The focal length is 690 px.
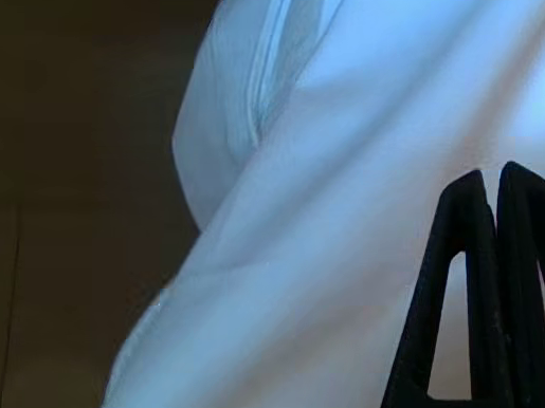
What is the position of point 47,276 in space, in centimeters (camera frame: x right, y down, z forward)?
(-22.5, 7.6, 78.1)

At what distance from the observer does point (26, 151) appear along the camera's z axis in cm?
80.4

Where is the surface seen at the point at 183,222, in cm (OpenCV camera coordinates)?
(-9.7, 2.2, 84.4)

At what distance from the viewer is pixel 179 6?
2.970 ft

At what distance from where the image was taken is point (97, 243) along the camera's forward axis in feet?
2.646

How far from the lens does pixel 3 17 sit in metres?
0.830

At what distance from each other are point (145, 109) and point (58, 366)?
302 millimetres

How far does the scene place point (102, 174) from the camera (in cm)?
82.5

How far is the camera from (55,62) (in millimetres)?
838

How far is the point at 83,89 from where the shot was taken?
2.757 feet

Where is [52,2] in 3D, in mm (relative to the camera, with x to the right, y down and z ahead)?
(-238, -226, 852)

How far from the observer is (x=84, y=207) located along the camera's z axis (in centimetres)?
81.0

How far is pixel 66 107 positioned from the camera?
83.0 centimetres
